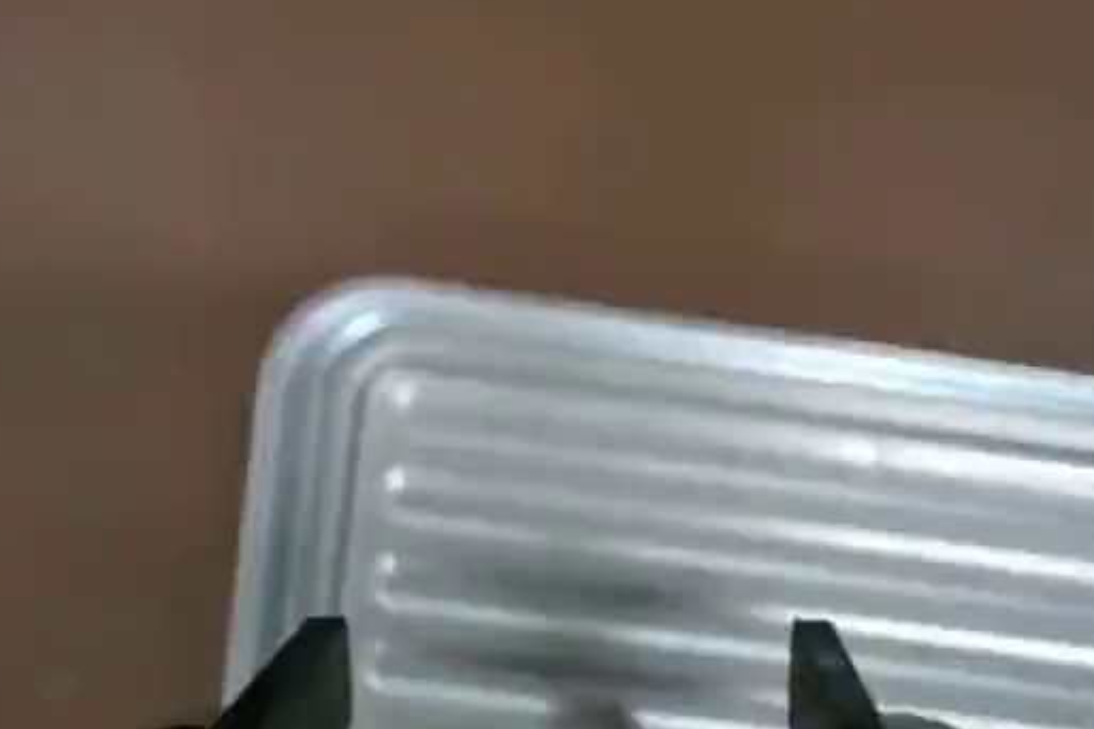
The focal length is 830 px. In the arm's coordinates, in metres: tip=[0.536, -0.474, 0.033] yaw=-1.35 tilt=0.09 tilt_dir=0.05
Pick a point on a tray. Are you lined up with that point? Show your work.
Tray: pixel (568, 516)
Where the gripper would land: (582, 580)
Error right in the image ≈ -0.003 m
Error up in the image ≈ 0.015 m
Image right, in the arm's axes = (cos(yaw), sin(yaw)) = (cos(-1.35), sin(-1.35)) = (0.219, -0.976)
Image up, in the arm's axes = (-sin(yaw), cos(yaw)) = (0.976, 0.219)
Move = error right × image right + error up × image up = -0.003 × (0.219, -0.976) + 0.015 × (0.976, 0.219) = (0.014, 0.006) m
New position = tip + move = (0.536, -0.474) + (0.014, 0.006) = (0.550, -0.468) m
Length of the move = √(0.014² + 0.006²) = 0.015 m
Lined up (within 0.02 m)? 0.015 < 0.02, so yes
